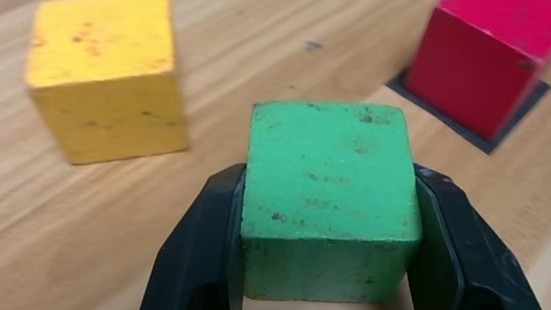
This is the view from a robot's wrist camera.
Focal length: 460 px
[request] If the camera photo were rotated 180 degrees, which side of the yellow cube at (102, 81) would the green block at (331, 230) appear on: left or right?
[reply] Left.
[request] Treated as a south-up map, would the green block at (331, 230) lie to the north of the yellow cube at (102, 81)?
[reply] Yes.
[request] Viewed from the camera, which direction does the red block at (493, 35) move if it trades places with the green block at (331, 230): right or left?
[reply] Left.
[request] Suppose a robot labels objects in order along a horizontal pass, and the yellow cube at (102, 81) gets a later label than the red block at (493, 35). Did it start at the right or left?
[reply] Right.
